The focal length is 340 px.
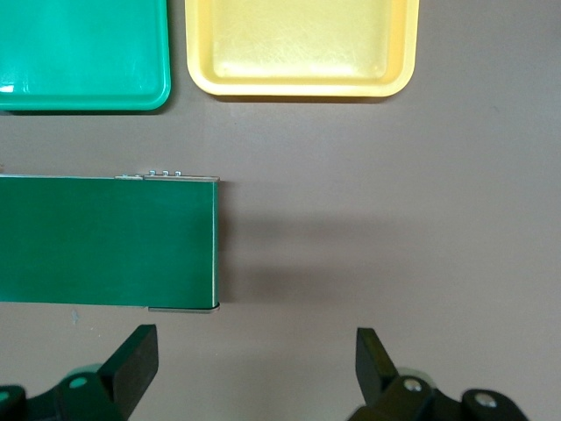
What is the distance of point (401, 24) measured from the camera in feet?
1.29

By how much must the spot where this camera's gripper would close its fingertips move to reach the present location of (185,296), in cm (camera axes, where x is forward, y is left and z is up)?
(23.4, 10.3, -3.9)

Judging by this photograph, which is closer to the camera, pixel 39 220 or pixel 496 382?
pixel 39 220

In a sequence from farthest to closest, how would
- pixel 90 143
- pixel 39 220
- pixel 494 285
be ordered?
1. pixel 494 285
2. pixel 90 143
3. pixel 39 220

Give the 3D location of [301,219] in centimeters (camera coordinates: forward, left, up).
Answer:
(45.0, -2.6, -1.0)

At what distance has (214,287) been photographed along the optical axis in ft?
1.31

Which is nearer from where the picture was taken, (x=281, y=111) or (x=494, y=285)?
(x=281, y=111)

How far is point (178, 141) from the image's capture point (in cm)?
43.4

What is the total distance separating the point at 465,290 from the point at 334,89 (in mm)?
325

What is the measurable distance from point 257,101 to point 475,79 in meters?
0.27

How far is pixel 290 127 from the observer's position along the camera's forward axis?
1.412 ft

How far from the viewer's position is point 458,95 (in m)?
0.42

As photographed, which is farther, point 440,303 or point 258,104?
point 440,303

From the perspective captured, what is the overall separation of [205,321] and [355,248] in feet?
0.76

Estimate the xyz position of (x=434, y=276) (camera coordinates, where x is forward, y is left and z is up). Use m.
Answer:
(0.463, -0.208, -0.089)

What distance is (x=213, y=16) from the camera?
0.41 metres

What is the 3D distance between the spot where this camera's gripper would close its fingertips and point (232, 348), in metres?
0.35

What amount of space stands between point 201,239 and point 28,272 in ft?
0.67

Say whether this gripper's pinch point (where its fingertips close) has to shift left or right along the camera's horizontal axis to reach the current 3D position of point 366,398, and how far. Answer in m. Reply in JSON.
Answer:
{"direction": "right", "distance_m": 0.043}

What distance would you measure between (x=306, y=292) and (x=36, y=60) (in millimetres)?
454

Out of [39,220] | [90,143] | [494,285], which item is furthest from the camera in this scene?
[494,285]

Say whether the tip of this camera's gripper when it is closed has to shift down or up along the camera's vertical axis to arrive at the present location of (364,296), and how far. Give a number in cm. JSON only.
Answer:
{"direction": "down", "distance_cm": 5.6}

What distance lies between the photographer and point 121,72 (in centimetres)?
41.8

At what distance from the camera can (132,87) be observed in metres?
0.42

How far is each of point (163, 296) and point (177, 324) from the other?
0.10 metres

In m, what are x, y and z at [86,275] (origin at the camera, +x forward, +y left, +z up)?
(0.391, 0.228, -0.074)

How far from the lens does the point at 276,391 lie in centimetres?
49.5
